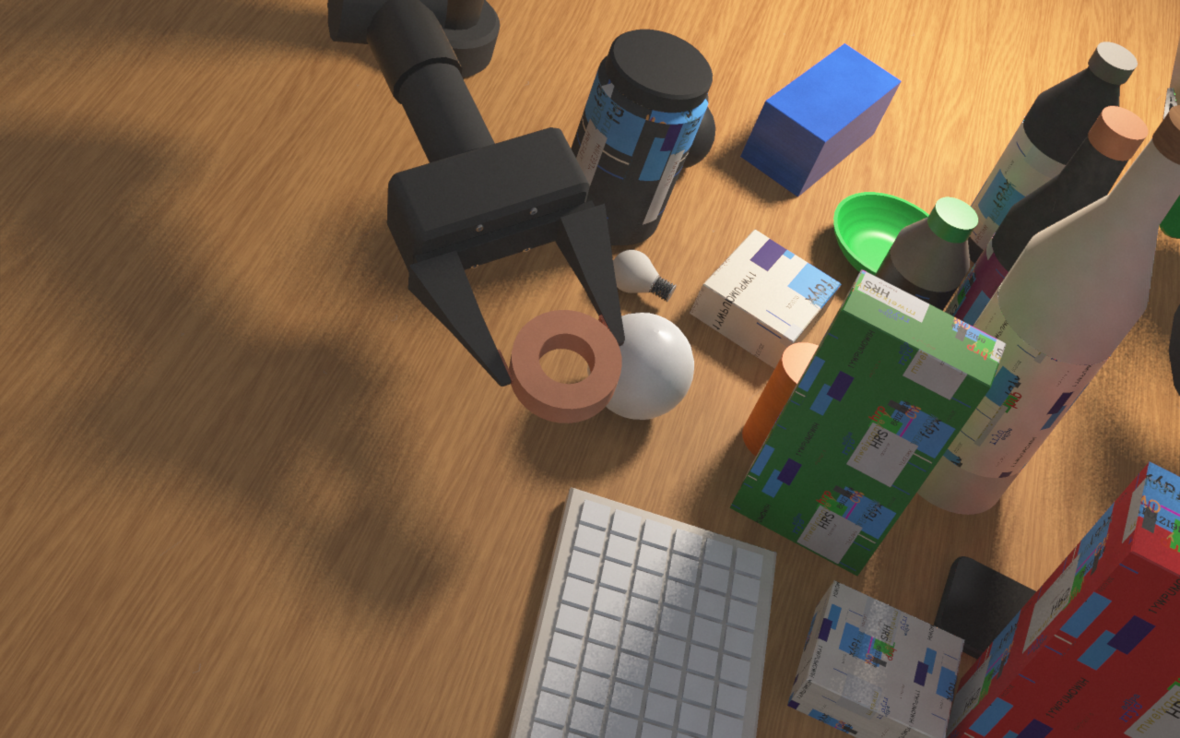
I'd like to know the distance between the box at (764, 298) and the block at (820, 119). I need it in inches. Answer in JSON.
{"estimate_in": 7.2}
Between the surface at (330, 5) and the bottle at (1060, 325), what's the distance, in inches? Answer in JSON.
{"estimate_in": 19.4}
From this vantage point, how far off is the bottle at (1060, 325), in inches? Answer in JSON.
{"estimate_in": 34.6}
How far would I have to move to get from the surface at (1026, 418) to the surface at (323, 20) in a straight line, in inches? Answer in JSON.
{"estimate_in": 23.4}
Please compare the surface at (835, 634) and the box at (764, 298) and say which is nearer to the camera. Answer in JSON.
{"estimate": "surface at (835, 634)"}
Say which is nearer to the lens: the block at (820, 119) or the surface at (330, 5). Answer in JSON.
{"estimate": "surface at (330, 5)"}
